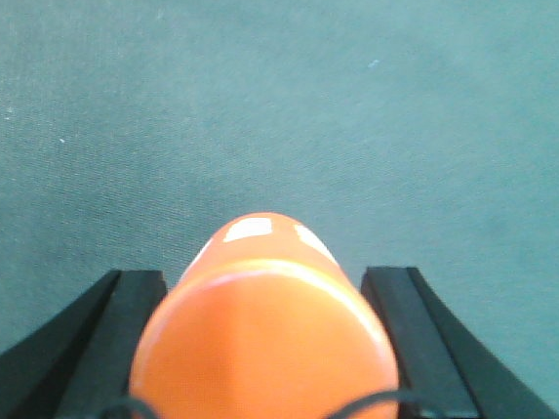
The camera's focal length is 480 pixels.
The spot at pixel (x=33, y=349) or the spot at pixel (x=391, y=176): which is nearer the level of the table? spot at pixel (x=391, y=176)
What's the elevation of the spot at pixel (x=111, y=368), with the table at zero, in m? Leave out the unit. 0.188
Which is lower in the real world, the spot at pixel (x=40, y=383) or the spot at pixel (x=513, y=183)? spot at pixel (x=513, y=183)
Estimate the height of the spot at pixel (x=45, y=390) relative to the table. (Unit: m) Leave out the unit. 0.197
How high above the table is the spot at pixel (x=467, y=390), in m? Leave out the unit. 0.198
